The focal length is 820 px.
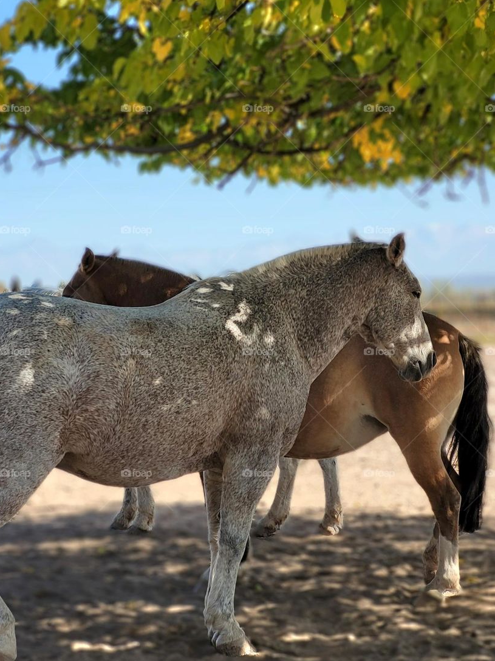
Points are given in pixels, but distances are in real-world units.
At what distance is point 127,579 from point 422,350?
7.12 metres

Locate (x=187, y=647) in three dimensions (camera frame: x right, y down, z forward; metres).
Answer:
(-0.59, 3.08, 8.02)

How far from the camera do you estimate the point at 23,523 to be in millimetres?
12312

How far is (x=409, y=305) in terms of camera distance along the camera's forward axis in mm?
3906

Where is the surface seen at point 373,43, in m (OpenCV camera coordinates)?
(1.10, -2.50, 7.09)

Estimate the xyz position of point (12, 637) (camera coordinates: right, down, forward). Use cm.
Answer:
(-92, 120, 323)

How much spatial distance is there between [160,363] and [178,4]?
3252 mm

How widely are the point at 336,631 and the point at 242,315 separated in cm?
576

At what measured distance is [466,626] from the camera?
8441mm

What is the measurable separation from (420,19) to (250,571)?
6535 millimetres

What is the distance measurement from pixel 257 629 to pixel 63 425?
594 cm

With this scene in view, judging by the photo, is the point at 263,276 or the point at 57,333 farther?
the point at 263,276

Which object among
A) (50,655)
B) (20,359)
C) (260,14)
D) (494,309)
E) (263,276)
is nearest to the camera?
(20,359)

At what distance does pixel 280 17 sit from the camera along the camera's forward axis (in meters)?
7.35

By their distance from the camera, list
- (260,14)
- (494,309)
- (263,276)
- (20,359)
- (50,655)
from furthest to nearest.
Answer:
(494,309) > (50,655) > (260,14) > (263,276) > (20,359)

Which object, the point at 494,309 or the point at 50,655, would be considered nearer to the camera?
the point at 50,655

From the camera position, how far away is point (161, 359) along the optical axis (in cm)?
334

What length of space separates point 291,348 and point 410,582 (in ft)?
22.3

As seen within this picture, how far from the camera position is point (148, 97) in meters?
7.73

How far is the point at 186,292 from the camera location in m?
3.78

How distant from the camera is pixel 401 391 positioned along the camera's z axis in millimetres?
5181

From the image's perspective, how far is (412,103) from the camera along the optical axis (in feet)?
27.4

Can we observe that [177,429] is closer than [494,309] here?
Yes
